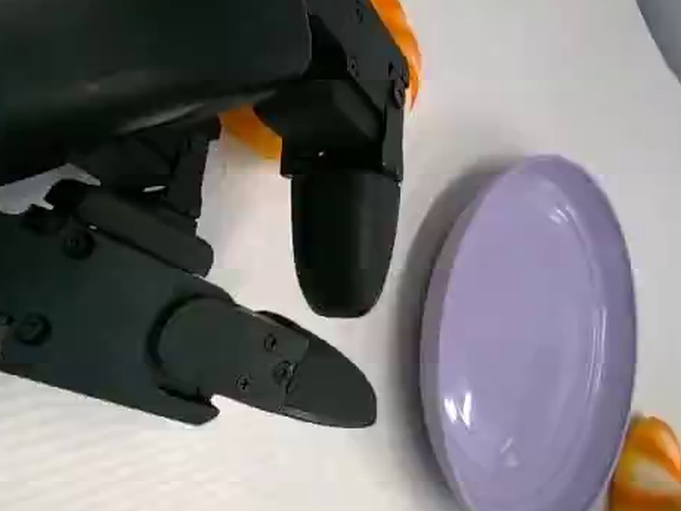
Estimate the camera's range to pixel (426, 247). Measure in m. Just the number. 0.278
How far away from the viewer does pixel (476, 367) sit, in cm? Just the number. 29.7
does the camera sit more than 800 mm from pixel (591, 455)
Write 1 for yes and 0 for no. 0
